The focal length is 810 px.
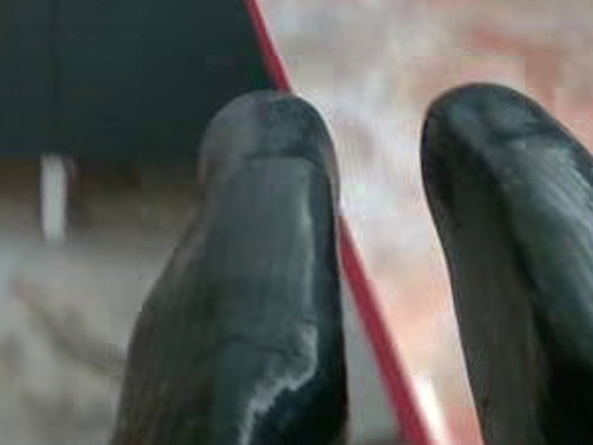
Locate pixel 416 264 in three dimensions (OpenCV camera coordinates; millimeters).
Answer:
(47, 16, 320)

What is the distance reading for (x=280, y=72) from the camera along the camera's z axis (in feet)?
1.585

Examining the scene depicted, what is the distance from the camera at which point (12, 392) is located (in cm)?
119.6

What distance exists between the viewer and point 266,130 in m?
0.086

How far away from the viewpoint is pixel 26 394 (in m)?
1.196

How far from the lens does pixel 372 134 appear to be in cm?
41.8

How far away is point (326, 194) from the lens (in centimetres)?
7.6

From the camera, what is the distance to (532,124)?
0.285 feet

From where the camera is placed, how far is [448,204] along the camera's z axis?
0.094 m

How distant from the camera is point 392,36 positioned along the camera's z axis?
558 mm

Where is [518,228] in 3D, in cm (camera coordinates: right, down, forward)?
(2.0, 0.0, 7.2)
